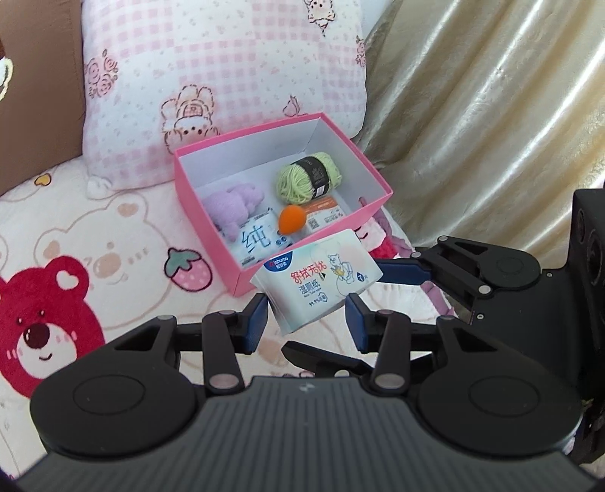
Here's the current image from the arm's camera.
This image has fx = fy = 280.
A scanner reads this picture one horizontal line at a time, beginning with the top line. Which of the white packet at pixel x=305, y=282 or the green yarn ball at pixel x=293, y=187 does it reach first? The green yarn ball
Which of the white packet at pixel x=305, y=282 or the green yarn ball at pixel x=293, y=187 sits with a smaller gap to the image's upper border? The green yarn ball
